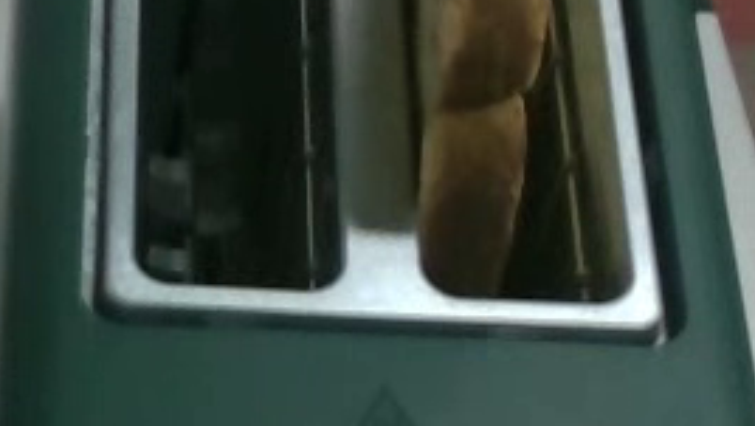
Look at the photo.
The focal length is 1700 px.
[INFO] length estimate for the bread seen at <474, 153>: 0.032 meters
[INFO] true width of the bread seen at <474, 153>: 0.016 meters
